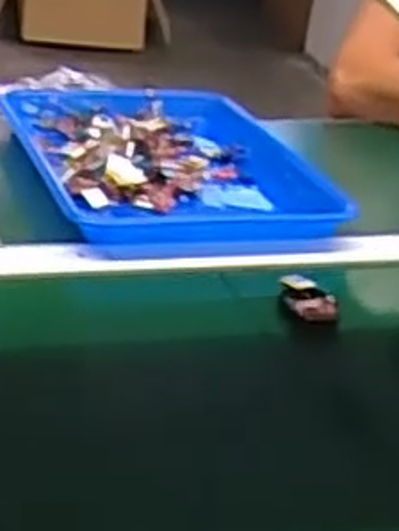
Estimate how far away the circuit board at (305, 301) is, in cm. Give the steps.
Edge pixels: (279, 299), (336, 299)
True size ~ 4.2 cm
Size in pixels = 336 - 279 = 57 px
Focal length ~ 1100 px
Distance = focal length * true size / size in pixels = 1100 * 4.2 / 57 = 81.1 cm
